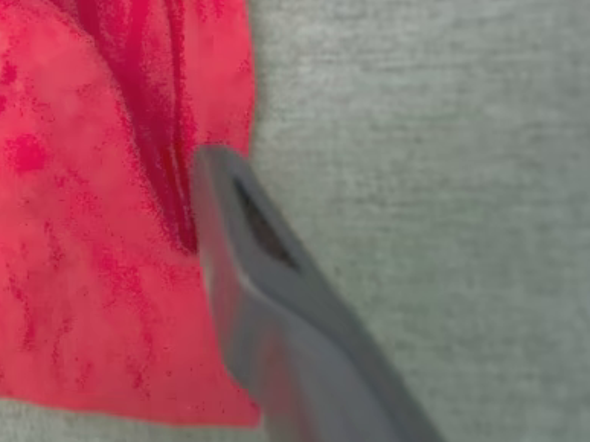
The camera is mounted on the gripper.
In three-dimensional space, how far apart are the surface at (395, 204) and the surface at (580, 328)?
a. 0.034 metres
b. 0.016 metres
a
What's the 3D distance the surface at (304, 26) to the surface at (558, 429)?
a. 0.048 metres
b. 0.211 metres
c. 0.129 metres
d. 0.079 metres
d
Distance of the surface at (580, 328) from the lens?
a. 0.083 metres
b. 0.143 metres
b
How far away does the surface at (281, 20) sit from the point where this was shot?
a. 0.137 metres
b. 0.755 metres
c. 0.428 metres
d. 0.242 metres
a
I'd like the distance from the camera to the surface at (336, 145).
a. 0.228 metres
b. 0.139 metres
b
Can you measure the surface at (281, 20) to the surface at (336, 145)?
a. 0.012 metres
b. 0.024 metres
b
